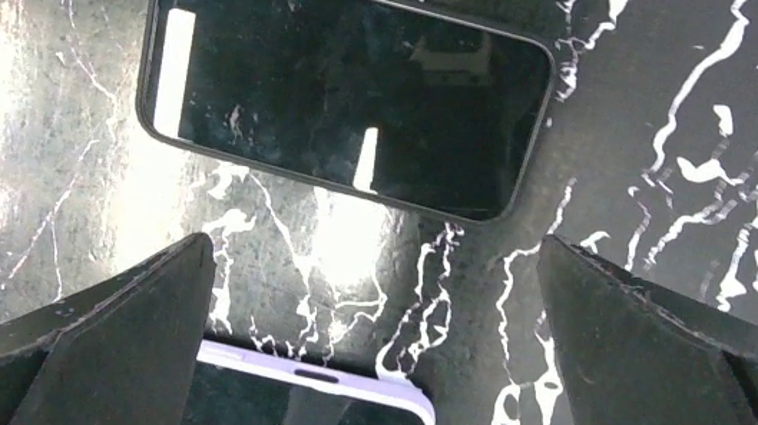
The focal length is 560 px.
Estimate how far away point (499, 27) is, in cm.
19.5
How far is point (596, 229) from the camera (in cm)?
22.0
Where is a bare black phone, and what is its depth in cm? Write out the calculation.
Location: (347, 102)
Edge pixels: (144, 32), (535, 139)
Span in the image = √((535 - 144)² + (139 - 32)²) = 405 px
Real span ≈ 15.0 cm
Depth = focal length × real span / span in the image = 560 × 15.0 / 405 = 20.7 cm
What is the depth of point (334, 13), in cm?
20.0
